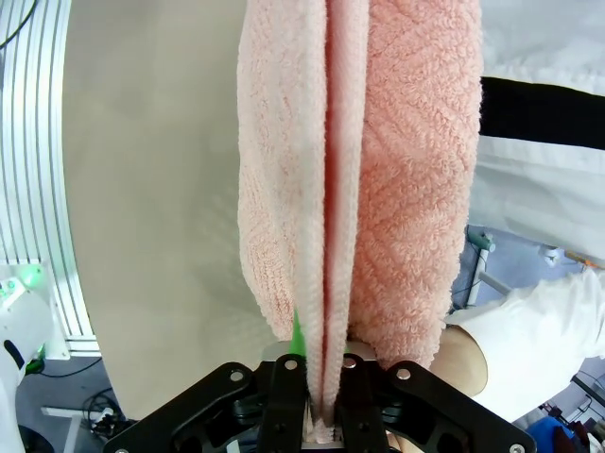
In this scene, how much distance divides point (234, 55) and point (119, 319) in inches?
17.68

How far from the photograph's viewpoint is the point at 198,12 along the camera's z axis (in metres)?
0.391

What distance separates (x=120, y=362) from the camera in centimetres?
52.3

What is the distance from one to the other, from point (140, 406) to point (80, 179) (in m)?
0.445

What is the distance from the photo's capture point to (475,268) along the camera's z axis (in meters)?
1.839

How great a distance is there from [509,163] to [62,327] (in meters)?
0.885

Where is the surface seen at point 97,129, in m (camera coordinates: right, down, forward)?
(-0.288, -0.143, 0.405)

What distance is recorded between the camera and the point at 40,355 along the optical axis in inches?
22.75

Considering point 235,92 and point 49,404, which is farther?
point 49,404

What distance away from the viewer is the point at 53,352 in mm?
595

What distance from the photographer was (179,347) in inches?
21.44

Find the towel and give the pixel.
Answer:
(360, 170)

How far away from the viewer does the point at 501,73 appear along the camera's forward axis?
15.57 inches

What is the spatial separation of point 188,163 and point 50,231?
0.351 metres

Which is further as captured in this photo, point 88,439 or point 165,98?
point 88,439

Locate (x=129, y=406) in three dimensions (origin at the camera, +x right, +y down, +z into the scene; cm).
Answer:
(-34.6, 34.6, 55.6)

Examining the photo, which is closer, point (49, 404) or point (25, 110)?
point (25, 110)

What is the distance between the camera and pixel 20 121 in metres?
0.457
